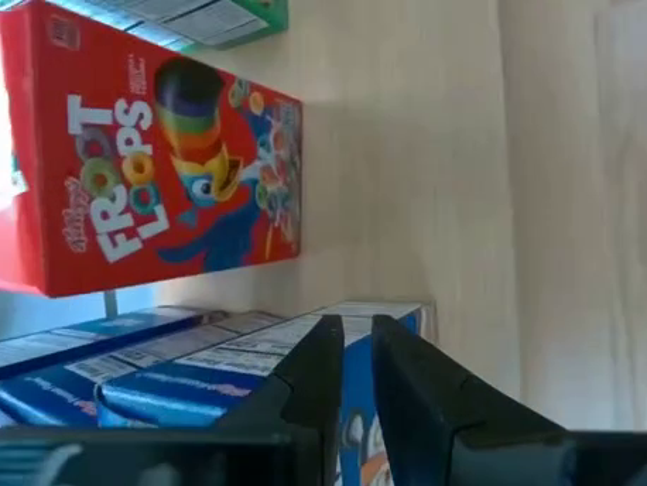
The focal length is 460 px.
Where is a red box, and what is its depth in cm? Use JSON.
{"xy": [126, 150], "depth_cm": 12.9}
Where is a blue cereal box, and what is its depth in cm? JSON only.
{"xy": [180, 393], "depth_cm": 10.7}
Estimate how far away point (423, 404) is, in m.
0.069
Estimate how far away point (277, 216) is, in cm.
19.6
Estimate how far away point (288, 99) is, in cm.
19.8
